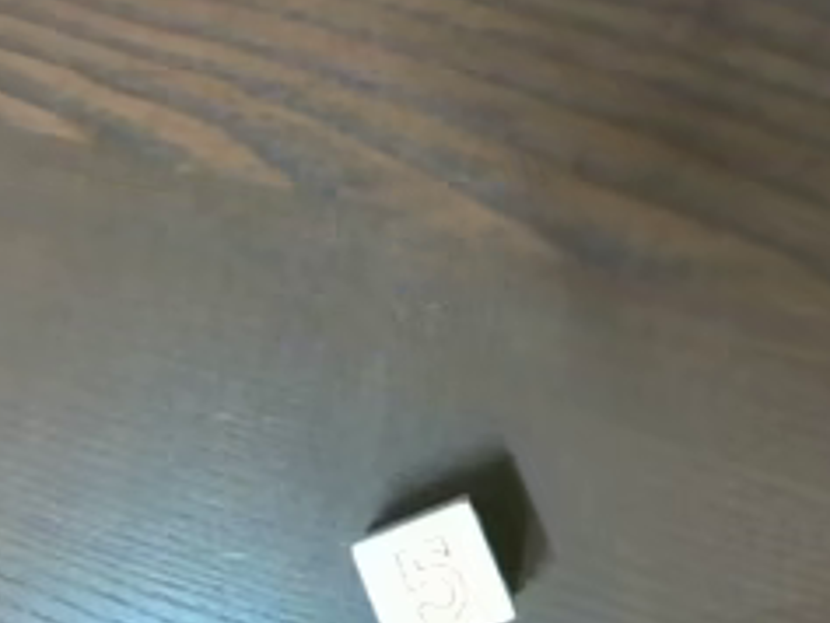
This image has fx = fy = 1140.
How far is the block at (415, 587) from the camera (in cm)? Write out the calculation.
Actual size ≈ 3.1 cm
Endpoints: (372, 605), (492, 557)
Apparent size = √((492 − 372)² + (605 − 557)²) = 129 px
Depth = focal length × actual size ÷ apparent size = 1140 × 3.1 ÷ 129 = 27.4 cm
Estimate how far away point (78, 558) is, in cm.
31.7
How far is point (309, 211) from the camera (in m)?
0.314
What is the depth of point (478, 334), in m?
0.303
